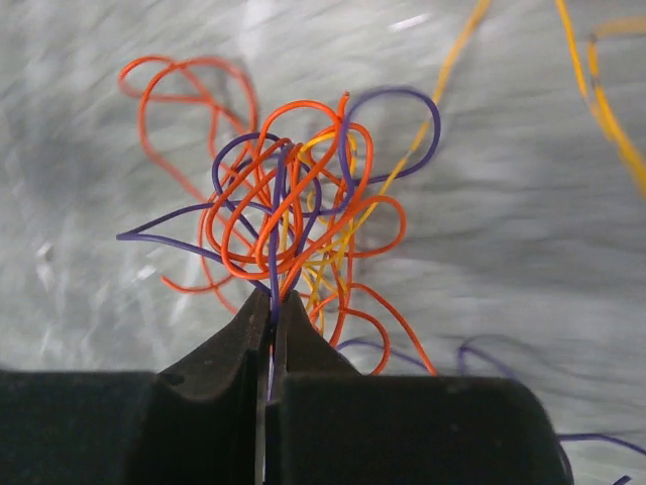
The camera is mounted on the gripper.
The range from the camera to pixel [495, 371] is 175mm.
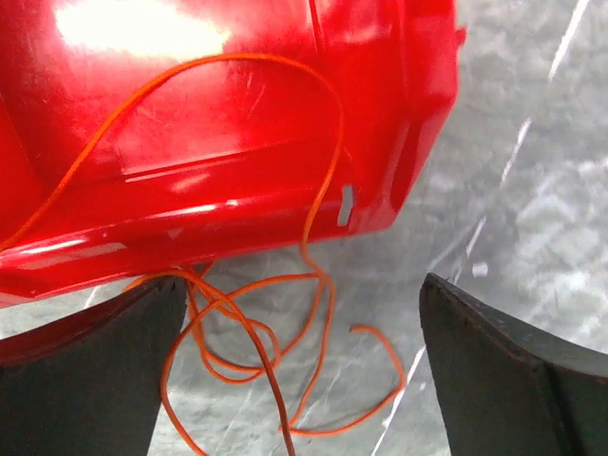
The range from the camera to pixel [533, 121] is 147mm.
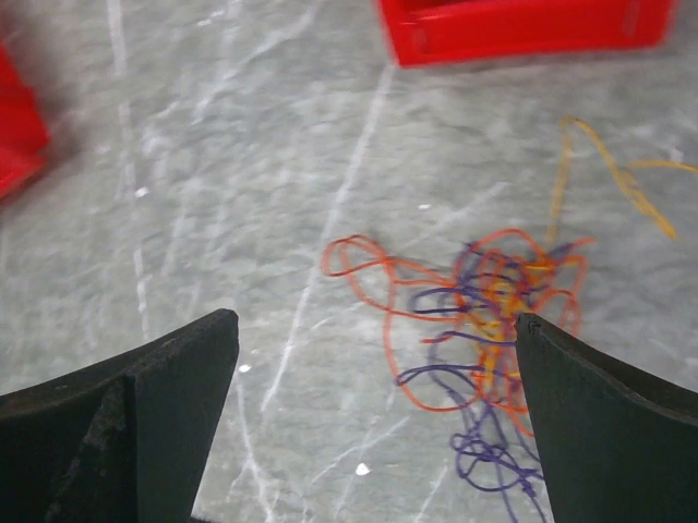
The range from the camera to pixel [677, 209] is 221mm.
